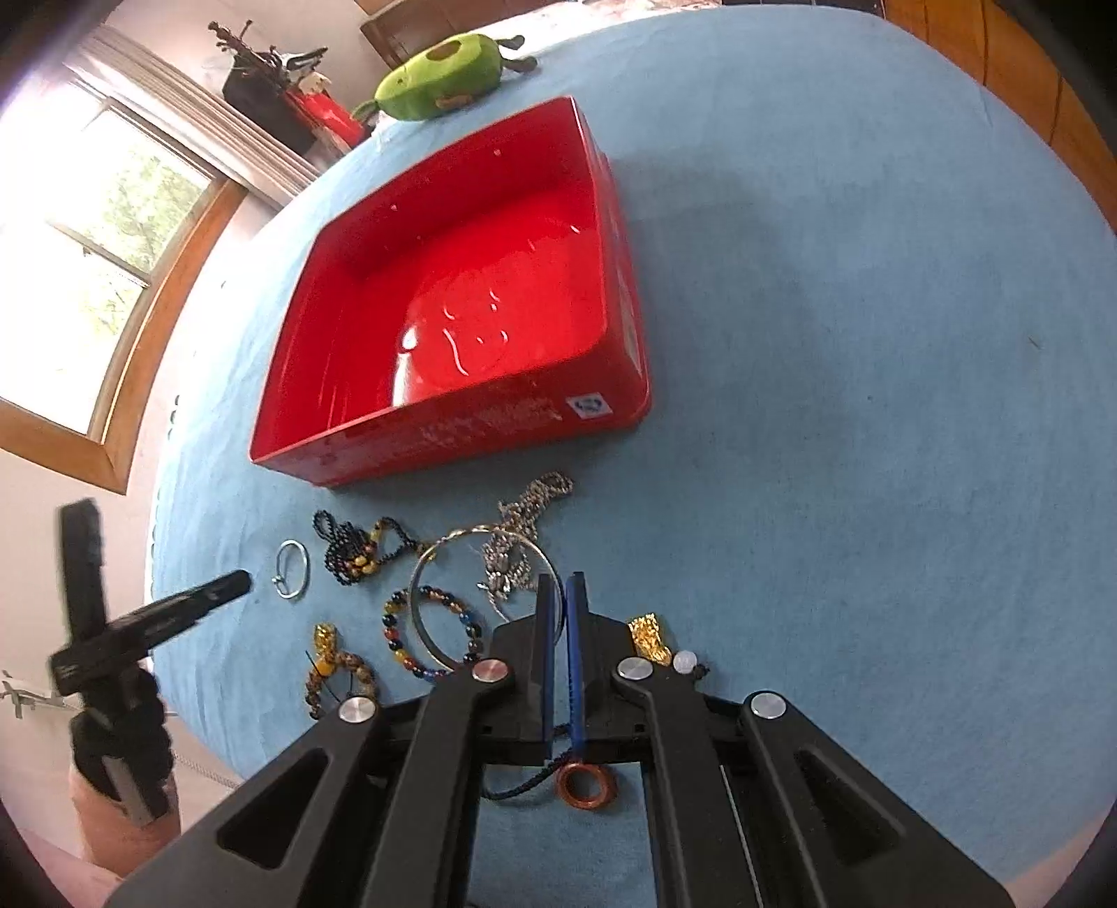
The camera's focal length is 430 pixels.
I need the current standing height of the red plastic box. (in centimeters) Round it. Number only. 7
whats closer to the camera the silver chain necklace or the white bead white bead
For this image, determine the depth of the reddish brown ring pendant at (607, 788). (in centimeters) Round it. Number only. 16
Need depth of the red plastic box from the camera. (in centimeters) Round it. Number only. 27
